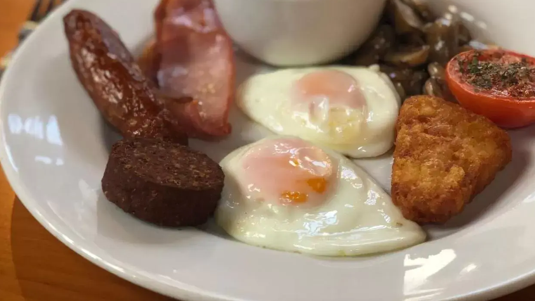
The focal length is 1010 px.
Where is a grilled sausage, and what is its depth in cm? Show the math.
Position in the image: (117, 80)
Opposite edges: (67, 14), (177, 140)
Apparent size = √((177 - 67)² + (140 - 14)²) = 167 px
Physical size ≈ 7.9 cm
Distance = focal length · physical size / apparent size = 1010 · 7.9 / 167 = 47.8 cm
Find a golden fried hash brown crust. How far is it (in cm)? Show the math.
Position in the image: (444, 158)
Opposite edges: (408, 218), (469, 111)
Apparent size = √((469 - 408)² + (218 - 111)²) = 123 px
Physical size ≈ 5.4 cm
Distance = focal length · physical size / apparent size = 1010 · 5.4 / 123 = 44.3 cm
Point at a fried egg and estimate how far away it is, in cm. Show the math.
Position in the image: (307, 202)
Opposite edges: (227, 179), (425, 234)
Apparent size = √((425 - 227)² + (234 - 179)²) = 205 px
Physical size ≈ 8.8 cm
Distance = focal length · physical size / apparent size = 1010 · 8.8 / 205 = 43.4 cm
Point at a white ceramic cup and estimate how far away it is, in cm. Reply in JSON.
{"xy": [293, 11], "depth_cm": 49.9}
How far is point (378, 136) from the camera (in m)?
0.47
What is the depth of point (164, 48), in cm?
52.3
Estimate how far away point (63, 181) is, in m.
0.43
